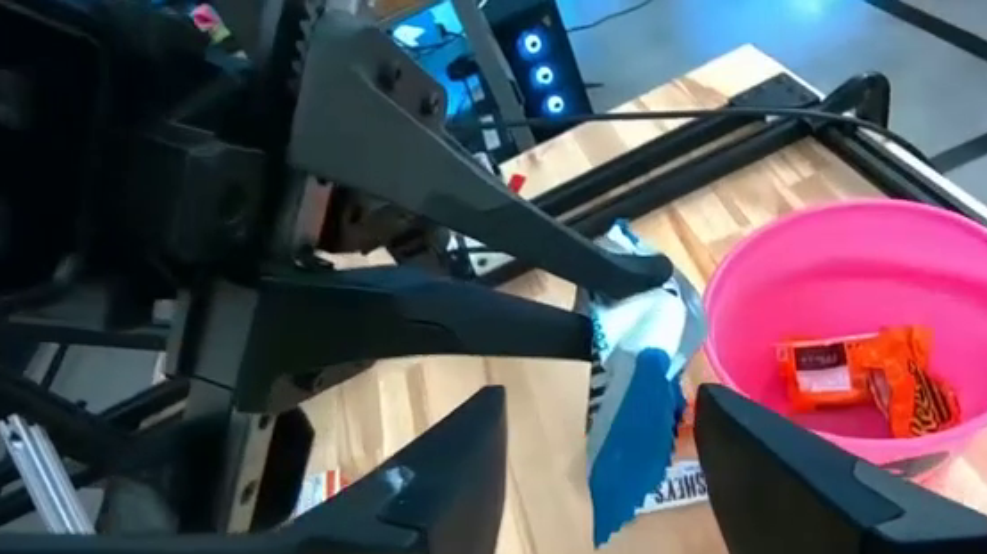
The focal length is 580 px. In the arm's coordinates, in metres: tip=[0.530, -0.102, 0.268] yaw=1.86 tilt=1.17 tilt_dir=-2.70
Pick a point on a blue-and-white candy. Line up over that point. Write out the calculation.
Blue-and-white candy: at (631, 401)
Going straight down, the gripper lands: below the image
Gap right in the image ~ 0.007 m
Gap up in the image ~ -0.008 m (measured parallel to the ground, though from here the point appears above the landing spot)
Image right, in the arm's axes = (cos(yaw), sin(yaw)) = (cos(1.86), sin(1.86)) = (-0.285, 0.958)
Image up, in the arm's axes = (-sin(yaw), cos(yaw)) = (-0.958, -0.285)
Move = gap right * image right + gap up * image up = 0.007 * (-0.285, 0.958) + (-0.008) * (-0.958, -0.285) = (0.006, 0.009) m
Goal = tip + move = (0.530, -0.102) + (0.006, 0.009) = (0.536, -0.093) m
Distance to move = sqrt(0.006**2 + 0.009**2) = 0.011 m
Lined up before the move (within 0.02 m)? 0.011 < 0.02, so yes
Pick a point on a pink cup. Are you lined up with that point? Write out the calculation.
Pink cup: at (886, 312)
Going straight down, the gripper lands: below the image
Gap right in the image ~ 0.118 m
Gap up in the image ~ 0.179 m
Image right, in the arm's axes = (cos(yaw), sin(yaw)) = (cos(1.86), sin(1.86)) = (-0.285, 0.958)
Image up, in the arm's axes = (-sin(yaw), cos(yaw)) = (-0.958, -0.285)
Move = gap right * image right + gap up * image up = 0.118 * (-0.285, 0.958) + 0.179 * (-0.958, -0.285) = (-0.205, 0.062) m
Goal = tip + move = (0.530, -0.102) + (-0.205, 0.062) = (0.325, -0.040) m
Distance to move = sqrt((-0.205)**2 + 0.062**2) = 0.214 m
Lined up (within 0.02 m)? 0.214 >= 0.02, so no
